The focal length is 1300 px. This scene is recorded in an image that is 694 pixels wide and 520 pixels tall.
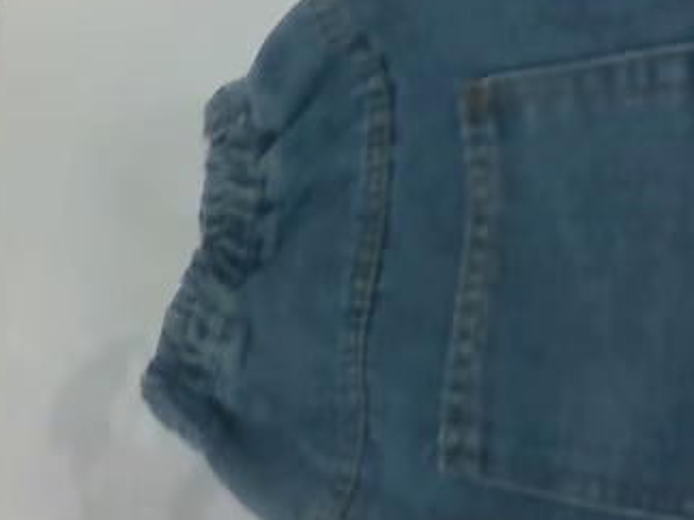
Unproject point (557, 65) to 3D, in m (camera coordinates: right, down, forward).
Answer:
(0.056, -0.051, 0.346)

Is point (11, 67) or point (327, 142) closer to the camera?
point (327, 142)

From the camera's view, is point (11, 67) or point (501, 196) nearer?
point (501, 196)

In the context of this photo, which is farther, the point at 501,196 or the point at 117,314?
the point at 117,314

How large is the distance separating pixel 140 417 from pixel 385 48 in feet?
0.81

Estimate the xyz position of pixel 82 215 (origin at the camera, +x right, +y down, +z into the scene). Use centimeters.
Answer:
(-13.0, -2.2, 64.3)

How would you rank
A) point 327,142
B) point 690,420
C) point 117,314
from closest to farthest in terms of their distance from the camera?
point 690,420 < point 327,142 < point 117,314

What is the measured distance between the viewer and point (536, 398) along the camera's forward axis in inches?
13.92

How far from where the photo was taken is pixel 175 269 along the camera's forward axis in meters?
0.56

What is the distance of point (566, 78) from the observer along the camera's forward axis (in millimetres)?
344

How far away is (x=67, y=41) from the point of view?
676mm

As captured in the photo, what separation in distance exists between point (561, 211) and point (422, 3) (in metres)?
0.08

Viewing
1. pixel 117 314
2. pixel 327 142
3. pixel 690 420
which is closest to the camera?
pixel 690 420

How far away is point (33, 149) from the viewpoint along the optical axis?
2.296 ft

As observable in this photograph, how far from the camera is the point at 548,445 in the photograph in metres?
0.35

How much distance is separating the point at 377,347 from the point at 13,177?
375 mm

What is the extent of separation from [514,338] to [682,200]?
0.220 ft

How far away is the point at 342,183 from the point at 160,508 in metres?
0.20

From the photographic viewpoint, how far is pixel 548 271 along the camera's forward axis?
35.3 centimetres

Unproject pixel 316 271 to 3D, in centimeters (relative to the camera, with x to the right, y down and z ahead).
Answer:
(-1.0, 0.4, 42.9)

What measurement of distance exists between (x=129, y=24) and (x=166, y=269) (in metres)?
0.13

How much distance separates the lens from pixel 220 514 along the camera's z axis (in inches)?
20.32

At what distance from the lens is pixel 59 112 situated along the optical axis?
2.225 ft
